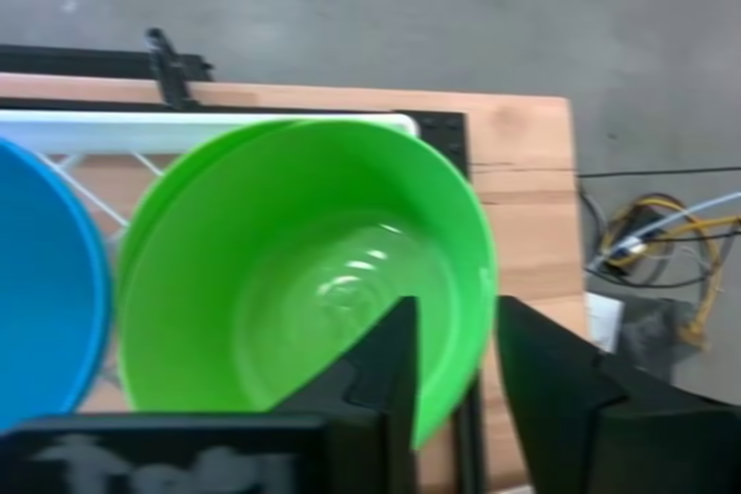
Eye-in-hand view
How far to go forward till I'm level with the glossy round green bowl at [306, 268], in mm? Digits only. 66
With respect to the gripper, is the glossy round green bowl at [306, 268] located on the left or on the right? left
